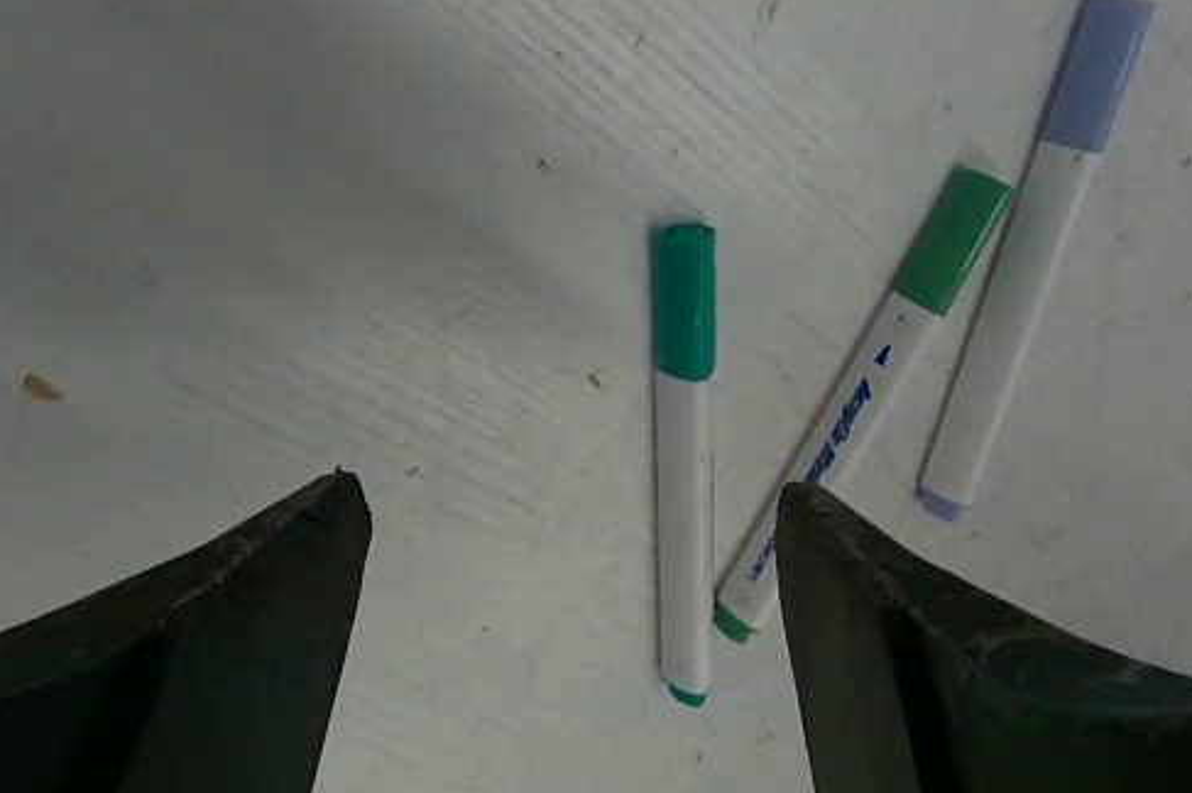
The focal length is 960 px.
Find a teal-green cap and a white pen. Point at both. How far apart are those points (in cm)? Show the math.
Teal-green cap: at (958, 226), depth ≈ 20.5 cm
White pen: at (1112, 28), depth ≈ 19.3 cm
Offset across the image ≈ 4.7 cm
Depth offset = 20.5 − 19.3 = 1.2 cm
Distance = √(offset across the image² + depth offset²) = √(4.7² + 1.2²) = 4.9 cm
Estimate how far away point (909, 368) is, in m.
0.21
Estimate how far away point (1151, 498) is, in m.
0.27
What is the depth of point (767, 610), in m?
0.23
